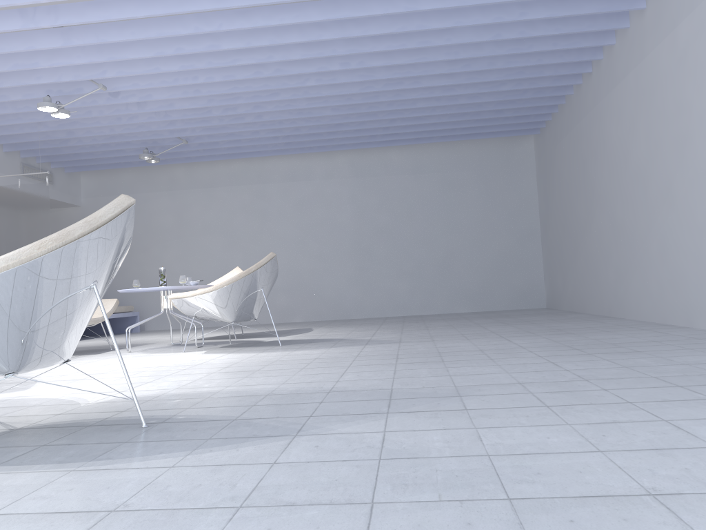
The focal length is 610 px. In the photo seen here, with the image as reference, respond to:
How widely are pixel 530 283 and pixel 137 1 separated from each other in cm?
652

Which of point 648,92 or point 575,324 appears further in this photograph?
point 575,324

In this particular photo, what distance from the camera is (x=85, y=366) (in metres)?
4.20

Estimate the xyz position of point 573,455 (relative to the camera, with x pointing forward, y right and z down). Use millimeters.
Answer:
(1364, 492, 424)

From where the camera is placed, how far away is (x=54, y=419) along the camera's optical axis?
2.20 metres

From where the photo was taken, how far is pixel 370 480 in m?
1.27

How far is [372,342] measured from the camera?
4690 millimetres

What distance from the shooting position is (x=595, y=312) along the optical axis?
655cm

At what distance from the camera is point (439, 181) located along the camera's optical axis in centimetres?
912

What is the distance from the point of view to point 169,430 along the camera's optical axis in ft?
6.19

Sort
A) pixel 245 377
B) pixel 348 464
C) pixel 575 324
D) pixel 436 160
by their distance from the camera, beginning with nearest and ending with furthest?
pixel 348 464
pixel 245 377
pixel 575 324
pixel 436 160

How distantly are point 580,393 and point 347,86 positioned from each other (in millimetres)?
4913

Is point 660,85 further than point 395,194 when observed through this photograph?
No

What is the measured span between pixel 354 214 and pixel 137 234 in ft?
11.1

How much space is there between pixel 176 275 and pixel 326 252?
2.36m

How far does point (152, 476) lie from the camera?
140 cm

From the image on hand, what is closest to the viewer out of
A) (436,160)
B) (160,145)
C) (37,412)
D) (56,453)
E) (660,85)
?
(56,453)

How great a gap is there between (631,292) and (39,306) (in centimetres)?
499

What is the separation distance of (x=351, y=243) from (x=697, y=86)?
18.8ft

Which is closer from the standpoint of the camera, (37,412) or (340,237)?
(37,412)

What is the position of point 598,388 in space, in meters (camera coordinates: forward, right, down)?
(2.16, 0.87, 0.44)

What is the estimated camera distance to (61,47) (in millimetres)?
5167

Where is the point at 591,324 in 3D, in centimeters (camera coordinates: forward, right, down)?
(515, 201, 50)
